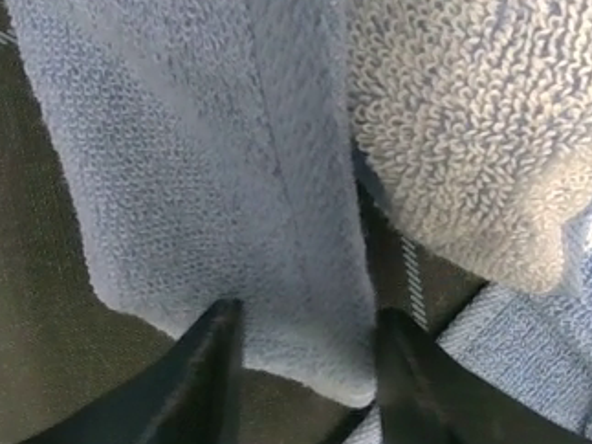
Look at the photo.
Measured point to point, the surface at (482,17) and the surface at (153,369) are 70 mm apart.
distance from the surface at (363,24) to the surface at (120,307) is roughly 77 mm
From the lens, the surface at (153,369) is about 110 mm away.
Judging by eye, the surface at (132,344) is 165 mm from the camera.
The scene depth at the surface at (376,144) is 112 mm.
